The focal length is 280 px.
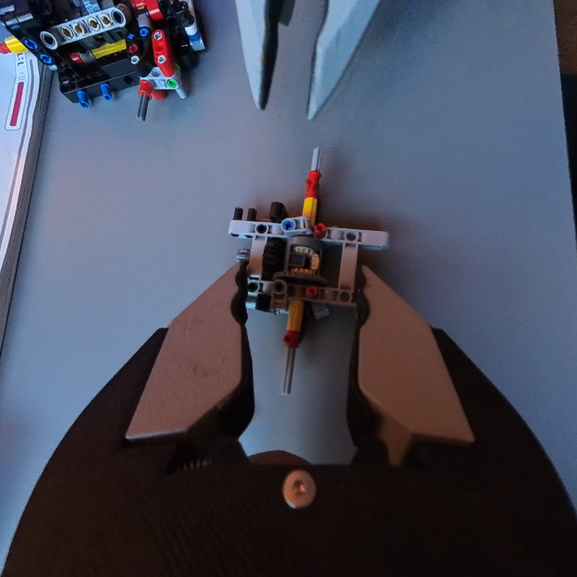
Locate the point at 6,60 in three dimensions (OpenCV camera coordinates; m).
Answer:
(-0.186, -0.151, 0.199)

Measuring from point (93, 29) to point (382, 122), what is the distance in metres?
0.172

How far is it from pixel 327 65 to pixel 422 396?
134 mm

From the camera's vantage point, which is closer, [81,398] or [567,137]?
[81,398]

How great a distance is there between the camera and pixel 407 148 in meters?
0.169

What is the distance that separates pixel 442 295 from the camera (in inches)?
6.06

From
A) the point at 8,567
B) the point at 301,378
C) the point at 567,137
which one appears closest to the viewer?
the point at 8,567

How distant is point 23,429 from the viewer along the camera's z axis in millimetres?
164

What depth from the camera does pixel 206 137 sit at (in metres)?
0.183

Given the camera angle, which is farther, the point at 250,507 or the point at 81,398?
the point at 81,398

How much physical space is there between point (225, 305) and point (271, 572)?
74mm

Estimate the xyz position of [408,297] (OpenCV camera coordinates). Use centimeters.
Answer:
(6.8, 0.5, 15.6)

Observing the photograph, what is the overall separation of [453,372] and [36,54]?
0.255m

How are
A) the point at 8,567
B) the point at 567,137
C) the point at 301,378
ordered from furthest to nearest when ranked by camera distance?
1. the point at 567,137
2. the point at 301,378
3. the point at 8,567

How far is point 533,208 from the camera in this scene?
15.6 cm

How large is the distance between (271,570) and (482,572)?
0.031 meters

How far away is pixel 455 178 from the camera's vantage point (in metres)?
0.163

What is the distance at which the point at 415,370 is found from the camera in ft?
0.246

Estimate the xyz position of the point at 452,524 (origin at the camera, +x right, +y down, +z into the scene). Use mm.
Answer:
(27, 38, 44)

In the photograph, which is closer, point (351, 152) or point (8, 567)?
point (8, 567)

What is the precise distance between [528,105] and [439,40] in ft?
0.227

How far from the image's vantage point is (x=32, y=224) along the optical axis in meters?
0.185

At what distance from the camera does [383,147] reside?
0.171 meters
